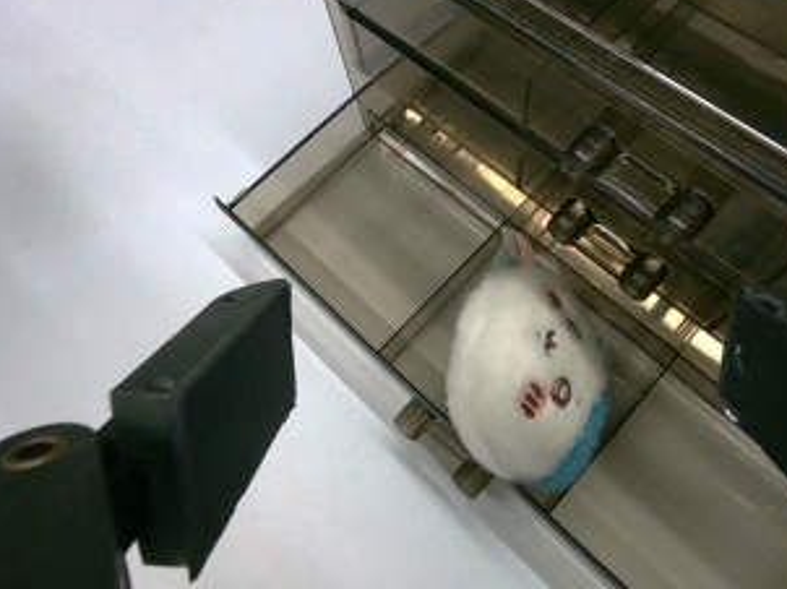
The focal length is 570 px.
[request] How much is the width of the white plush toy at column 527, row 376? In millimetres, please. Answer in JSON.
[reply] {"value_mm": 47}
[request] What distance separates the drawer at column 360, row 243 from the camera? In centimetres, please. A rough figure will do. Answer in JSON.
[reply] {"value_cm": 22}
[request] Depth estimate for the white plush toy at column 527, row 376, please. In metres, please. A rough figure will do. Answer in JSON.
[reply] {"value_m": 0.15}
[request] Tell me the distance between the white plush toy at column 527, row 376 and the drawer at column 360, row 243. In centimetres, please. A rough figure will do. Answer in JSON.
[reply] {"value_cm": 10}
